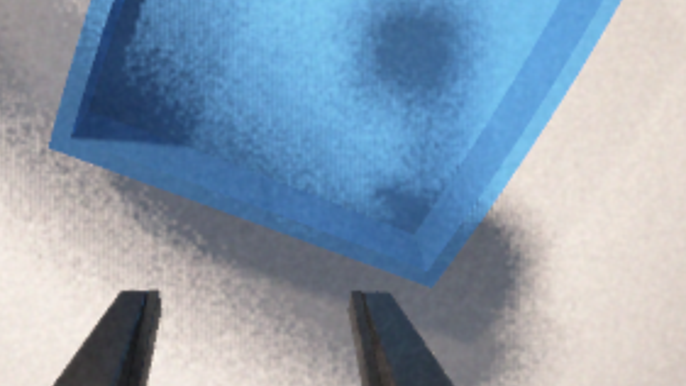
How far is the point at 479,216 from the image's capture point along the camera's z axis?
0.771 ft

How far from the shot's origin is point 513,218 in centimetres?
27.6

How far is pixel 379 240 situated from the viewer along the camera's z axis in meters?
0.247

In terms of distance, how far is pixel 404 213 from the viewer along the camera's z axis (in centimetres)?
26.3

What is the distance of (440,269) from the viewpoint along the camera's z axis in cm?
24.7

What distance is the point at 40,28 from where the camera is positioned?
7.86 inches

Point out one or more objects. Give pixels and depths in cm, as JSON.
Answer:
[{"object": "tray", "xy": [345, 13], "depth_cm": 21.3}]
